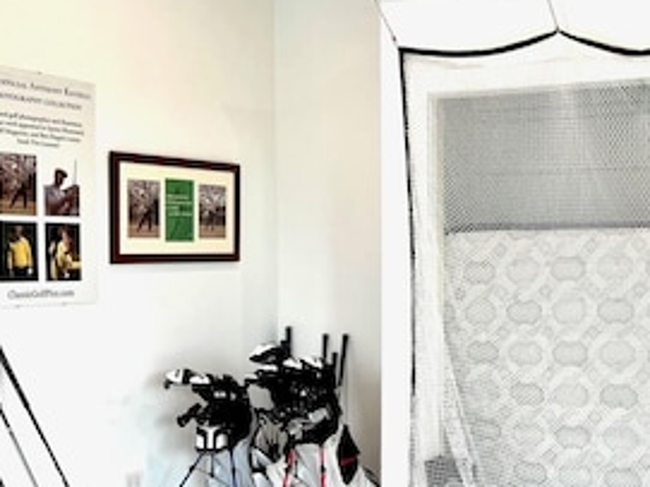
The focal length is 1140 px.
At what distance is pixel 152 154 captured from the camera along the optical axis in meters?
4.96

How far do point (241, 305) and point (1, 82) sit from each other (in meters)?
1.63

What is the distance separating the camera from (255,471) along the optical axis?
16.3 ft

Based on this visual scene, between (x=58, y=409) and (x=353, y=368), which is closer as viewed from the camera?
(x=58, y=409)

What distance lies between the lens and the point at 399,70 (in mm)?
4584

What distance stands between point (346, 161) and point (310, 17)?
28.9 inches

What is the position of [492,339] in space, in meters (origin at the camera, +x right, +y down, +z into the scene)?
(0.64, 0.37, 4.31)

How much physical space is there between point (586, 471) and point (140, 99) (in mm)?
2394

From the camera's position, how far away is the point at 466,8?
4.37m

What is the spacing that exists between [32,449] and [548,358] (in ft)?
6.46

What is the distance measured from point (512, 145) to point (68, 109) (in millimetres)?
1722

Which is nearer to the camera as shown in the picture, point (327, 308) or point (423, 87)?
point (423, 87)

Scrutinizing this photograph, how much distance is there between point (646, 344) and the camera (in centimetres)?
396

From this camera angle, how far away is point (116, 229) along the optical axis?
15.7ft

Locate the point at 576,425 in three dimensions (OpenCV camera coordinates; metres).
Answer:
(0.92, 0.67, 4.10)

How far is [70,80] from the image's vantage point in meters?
4.61

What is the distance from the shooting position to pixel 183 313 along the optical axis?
5.14m

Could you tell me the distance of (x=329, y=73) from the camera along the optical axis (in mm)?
5539

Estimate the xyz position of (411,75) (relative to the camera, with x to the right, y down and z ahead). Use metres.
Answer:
(0.35, -0.67, 4.54)

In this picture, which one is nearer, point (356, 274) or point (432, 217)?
point (432, 217)

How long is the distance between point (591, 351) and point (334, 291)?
1701 mm
